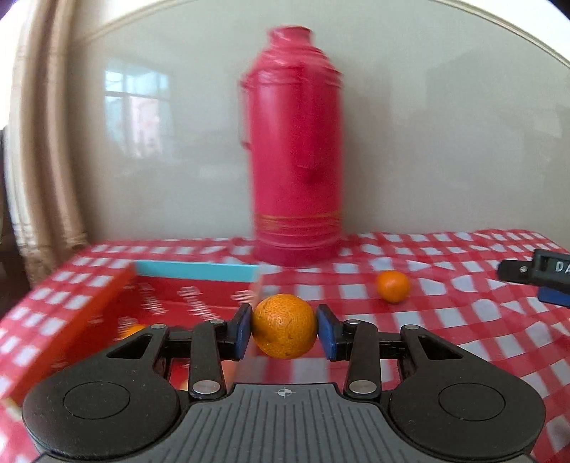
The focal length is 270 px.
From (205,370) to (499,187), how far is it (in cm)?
61.7

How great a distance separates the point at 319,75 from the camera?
0.776ft

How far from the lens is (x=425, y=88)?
36.9 cm

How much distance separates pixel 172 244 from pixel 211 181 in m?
0.134

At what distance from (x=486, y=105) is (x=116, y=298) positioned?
678 millimetres

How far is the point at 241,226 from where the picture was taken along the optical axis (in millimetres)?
493

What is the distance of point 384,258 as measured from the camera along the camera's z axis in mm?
358

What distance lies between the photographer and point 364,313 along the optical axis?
263 millimetres

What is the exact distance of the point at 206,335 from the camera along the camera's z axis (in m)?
0.088

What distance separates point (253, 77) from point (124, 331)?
12.99 inches

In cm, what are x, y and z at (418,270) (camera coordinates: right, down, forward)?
(17.5, 3.3, 31.8)

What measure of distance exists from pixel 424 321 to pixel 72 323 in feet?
1.097

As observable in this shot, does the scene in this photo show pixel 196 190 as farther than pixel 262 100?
Yes

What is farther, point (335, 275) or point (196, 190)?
point (196, 190)

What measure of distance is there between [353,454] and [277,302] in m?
0.095

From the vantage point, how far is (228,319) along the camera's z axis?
0.851ft

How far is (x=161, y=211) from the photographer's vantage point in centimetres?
49.2

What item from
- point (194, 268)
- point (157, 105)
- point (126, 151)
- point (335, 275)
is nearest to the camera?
point (194, 268)

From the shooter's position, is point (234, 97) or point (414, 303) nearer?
point (414, 303)

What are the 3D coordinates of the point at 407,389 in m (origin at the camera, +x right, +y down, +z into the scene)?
(0.031, 0.037, 0.056)

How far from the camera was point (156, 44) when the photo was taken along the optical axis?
360mm

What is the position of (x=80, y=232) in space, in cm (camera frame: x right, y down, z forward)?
(-46.4, -3.1, 47.4)

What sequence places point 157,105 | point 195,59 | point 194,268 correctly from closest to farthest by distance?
1. point 194,268
2. point 195,59
3. point 157,105
